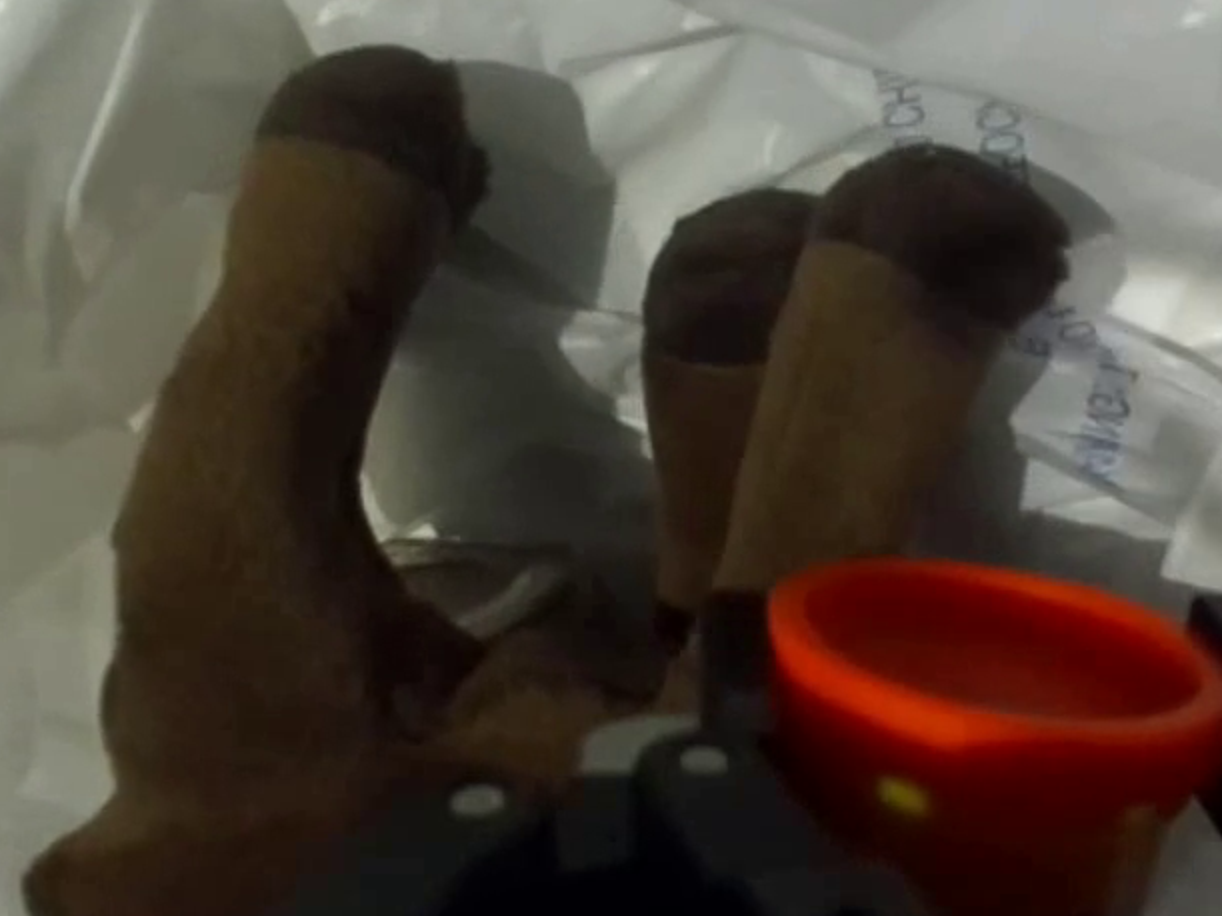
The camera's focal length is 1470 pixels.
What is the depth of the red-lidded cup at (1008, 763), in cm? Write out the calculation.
Actual size ≈ 4.3 cm
Edges: (768, 635), (1161, 846)
Size in the image = √((1161 − 768)² + (846 − 635)²) = 446 px
Distance from the camera = focal length × actual size ÷ size in the image = 1470 × 4.3 ÷ 446 = 14.2 cm
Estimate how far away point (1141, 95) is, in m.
0.174
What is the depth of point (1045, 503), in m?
0.200
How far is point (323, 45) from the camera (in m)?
0.216
